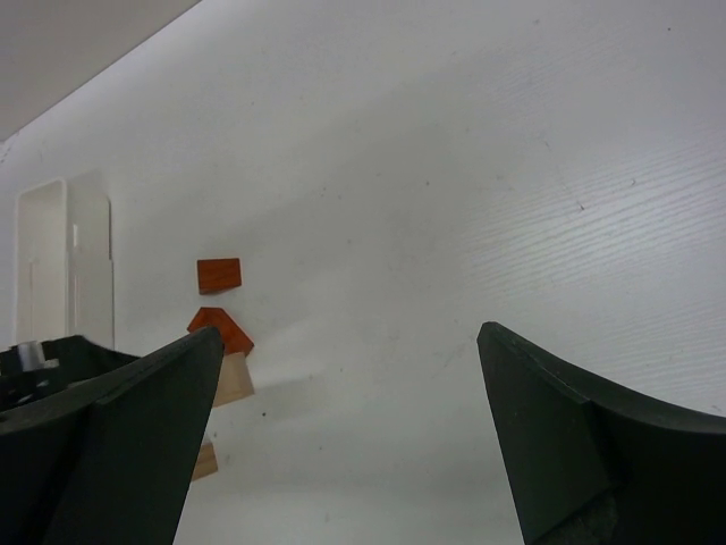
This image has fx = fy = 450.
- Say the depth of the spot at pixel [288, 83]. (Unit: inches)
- 18.0 in
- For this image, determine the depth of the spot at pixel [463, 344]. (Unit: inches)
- 14.1 in
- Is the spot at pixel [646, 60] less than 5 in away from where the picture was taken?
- no
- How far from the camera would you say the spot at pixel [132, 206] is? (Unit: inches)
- 21.2 in
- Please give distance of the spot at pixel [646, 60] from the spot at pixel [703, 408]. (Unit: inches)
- 9.7 in
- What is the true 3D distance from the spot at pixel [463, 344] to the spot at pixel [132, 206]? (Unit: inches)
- 16.8 in
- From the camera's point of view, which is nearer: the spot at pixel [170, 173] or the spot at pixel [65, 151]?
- the spot at pixel [170, 173]
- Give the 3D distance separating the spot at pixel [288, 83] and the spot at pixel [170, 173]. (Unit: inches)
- 7.0 in
